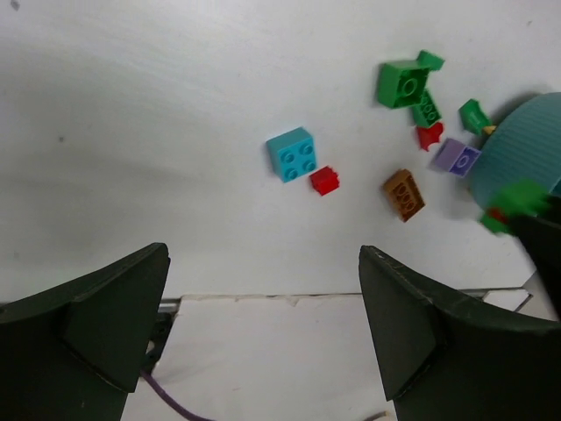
Input: Depth to the teal divided bowl at column 522, row 149, please.
A. 32.9 centimeters
B. 18.8 centimeters
Output: A
Input: Quick one: fingertip distance to the purple brick at column 457, row 157?
A. 39.6 centimeters
B. 28.3 centimeters
Output: B
Input: am I lined up on the turquoise brick at column 291, row 149 to within 2.7 centimeters
A. No
B. Yes
Output: A
Input: is the teal divided bowl at column 522, row 149 on the gripper's right side
A. No
B. Yes
Output: B
Input: How far forward along the approach axis does the turquoise brick at column 291, row 149 sit relative to the gripper's fingertips?
A. 4.0 centimeters
B. 5.8 centimeters
C. 12.2 centimeters
D. 8.4 centimeters
Output: C
